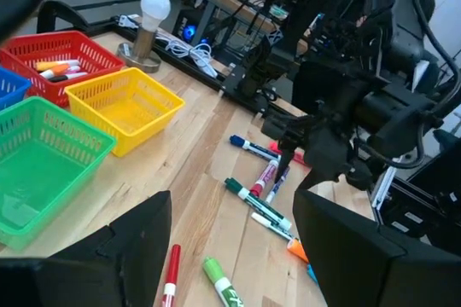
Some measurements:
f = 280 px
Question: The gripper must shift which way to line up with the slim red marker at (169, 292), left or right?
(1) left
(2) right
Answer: (1) left

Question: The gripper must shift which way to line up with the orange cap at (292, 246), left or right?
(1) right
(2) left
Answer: (1) right

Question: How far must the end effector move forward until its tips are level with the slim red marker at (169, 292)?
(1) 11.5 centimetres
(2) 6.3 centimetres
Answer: (1) 11.5 centimetres

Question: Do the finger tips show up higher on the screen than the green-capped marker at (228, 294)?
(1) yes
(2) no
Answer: (1) yes

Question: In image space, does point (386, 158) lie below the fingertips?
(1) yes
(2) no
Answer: (2) no

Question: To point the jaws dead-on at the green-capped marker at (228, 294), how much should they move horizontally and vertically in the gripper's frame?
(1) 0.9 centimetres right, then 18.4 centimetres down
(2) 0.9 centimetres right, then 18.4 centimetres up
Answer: (1) 0.9 centimetres right, then 18.4 centimetres down

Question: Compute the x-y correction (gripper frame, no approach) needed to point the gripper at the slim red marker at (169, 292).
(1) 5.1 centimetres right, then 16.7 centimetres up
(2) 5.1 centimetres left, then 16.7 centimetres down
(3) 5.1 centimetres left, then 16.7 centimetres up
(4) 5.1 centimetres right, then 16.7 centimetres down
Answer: (2) 5.1 centimetres left, then 16.7 centimetres down

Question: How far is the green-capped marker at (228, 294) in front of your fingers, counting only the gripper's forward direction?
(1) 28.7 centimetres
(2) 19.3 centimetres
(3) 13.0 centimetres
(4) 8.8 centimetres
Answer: (3) 13.0 centimetres

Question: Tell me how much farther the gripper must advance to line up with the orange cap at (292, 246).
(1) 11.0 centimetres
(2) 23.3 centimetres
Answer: (2) 23.3 centimetres

